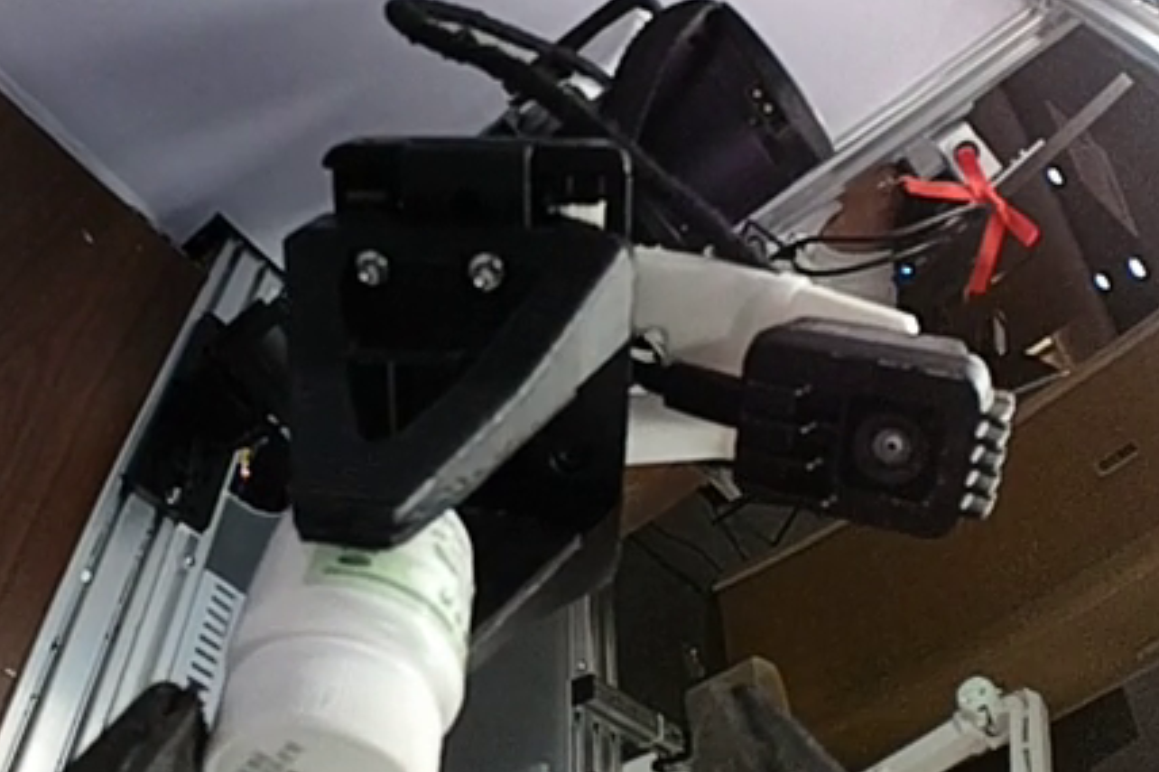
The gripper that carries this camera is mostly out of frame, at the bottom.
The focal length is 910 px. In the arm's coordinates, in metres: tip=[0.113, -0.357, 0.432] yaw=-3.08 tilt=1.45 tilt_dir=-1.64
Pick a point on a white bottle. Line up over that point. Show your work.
White bottle: at (347, 654)
Where the gripper would land: (456, 735)
Error right in the image ≈ -0.016 m
Error up in the image ≈ 0.004 m
Image right, in the arm's axes = (cos(yaw), sin(yaw)) = (cos(-3.08), sin(-3.08)) = (-0.998, -0.062)
Image up, in the arm's axes = (-sin(yaw), cos(yaw)) = (0.062, -0.998)
Move = error right × image right + error up × image up = -0.016 × (-0.998, -0.062) + 0.004 × (0.062, -0.998) = (0.016, -0.003) m
New position = tip + move = (0.113, -0.357) + (0.016, -0.003) = (0.129, -0.360) m
Length of the move = √(0.016² + (-0.003)²) = 0.016 m
Lined up to begin with (within 0.02 m)? 0.016 < 0.02, so yes
